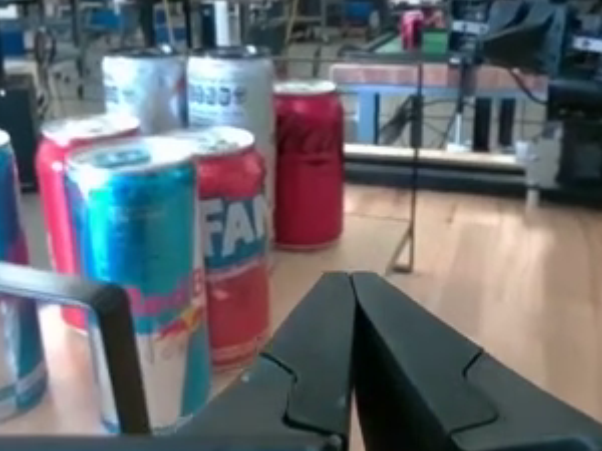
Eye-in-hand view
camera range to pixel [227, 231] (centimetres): 32.2
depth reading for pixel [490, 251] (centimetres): 61.0
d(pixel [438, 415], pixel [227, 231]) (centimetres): 26.5
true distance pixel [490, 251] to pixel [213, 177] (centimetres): 37.0
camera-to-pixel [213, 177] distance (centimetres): 31.5
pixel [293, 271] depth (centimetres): 46.9
